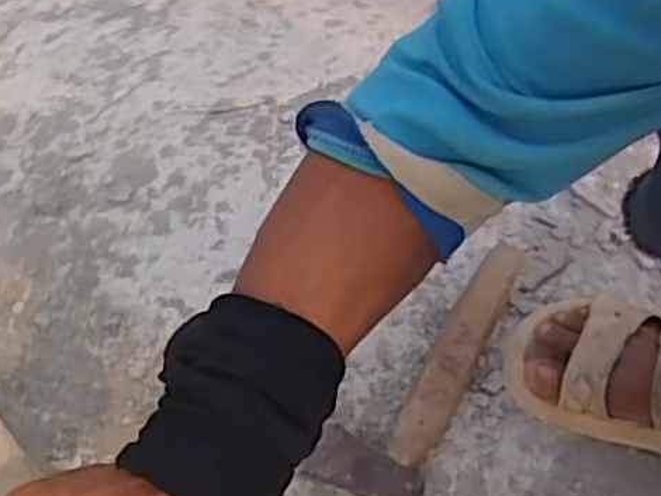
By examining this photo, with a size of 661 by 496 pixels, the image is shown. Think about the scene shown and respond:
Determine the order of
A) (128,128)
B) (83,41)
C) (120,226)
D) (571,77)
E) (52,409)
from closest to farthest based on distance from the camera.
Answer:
1. (571,77)
2. (52,409)
3. (120,226)
4. (128,128)
5. (83,41)

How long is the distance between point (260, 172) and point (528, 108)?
47.5 centimetres

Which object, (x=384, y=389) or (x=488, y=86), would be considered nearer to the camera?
(x=488, y=86)

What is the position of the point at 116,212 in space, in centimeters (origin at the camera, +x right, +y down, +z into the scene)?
(-20.5, -3.4, 76.0)

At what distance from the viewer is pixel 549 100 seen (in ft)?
1.09

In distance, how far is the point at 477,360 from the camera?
660mm

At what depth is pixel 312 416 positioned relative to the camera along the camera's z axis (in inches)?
13.89

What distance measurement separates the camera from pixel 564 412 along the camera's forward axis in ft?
2.08

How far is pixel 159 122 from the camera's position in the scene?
830mm

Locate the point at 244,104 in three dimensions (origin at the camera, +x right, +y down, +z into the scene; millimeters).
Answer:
(-92, -153, 848)

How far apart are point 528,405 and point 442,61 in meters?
0.36

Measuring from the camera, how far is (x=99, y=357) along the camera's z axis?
65.9cm

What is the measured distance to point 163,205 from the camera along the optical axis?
0.76 meters

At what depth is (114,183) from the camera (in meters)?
0.78

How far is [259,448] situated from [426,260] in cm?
12.4

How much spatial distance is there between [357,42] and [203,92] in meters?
0.20

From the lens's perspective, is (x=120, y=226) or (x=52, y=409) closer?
(x=52, y=409)

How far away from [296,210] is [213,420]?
10.8cm

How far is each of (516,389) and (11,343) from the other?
41.3cm

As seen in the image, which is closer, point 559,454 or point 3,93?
point 559,454

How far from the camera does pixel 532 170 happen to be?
35.6cm

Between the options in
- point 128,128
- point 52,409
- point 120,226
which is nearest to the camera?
point 52,409

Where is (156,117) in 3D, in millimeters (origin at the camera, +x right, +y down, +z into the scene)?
(-183, -138, 836)
